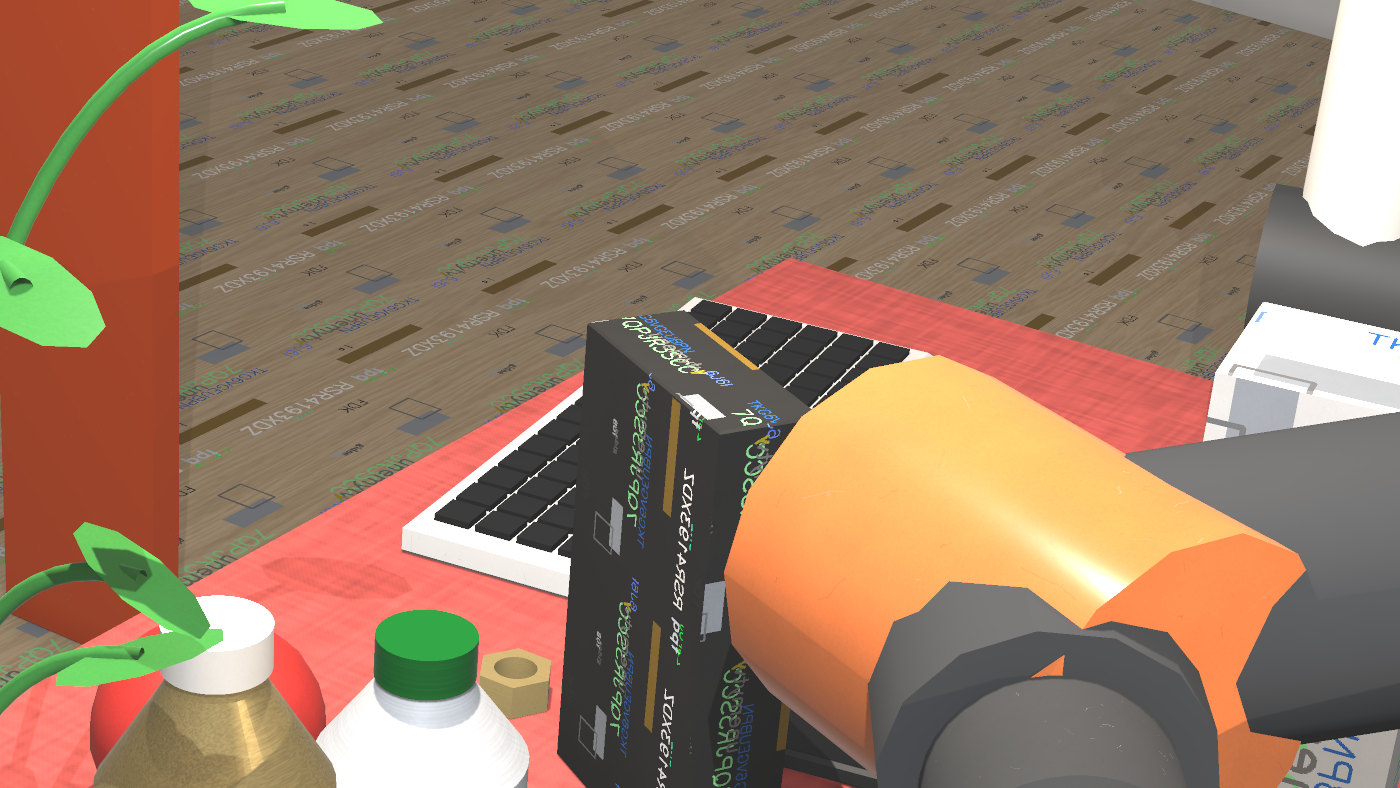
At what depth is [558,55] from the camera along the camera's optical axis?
13.645 feet

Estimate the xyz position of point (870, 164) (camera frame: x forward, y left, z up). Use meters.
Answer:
(3.792, -0.249, 0.336)

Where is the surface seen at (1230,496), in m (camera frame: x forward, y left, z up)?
(0.652, -0.133, -0.026)

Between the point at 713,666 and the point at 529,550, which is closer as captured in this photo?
the point at 713,666

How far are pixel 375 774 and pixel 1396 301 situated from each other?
0.482m

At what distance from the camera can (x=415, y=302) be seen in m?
3.170

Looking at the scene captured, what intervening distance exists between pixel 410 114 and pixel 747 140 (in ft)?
1.638

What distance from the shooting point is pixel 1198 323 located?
3323 millimetres

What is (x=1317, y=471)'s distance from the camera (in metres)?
0.656

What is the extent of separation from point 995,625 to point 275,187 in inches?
117.28

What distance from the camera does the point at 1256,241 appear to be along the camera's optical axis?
362.6 cm

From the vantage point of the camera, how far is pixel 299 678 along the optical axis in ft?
2.822

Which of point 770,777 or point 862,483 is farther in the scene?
point 770,777

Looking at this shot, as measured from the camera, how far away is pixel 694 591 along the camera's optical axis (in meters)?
0.829

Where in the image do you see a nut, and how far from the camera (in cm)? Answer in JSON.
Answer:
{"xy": [516, 682], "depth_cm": 95.9}

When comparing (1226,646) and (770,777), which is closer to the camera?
(1226,646)

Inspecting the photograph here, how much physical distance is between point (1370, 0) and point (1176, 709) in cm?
47.9

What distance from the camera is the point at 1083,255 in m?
3.517
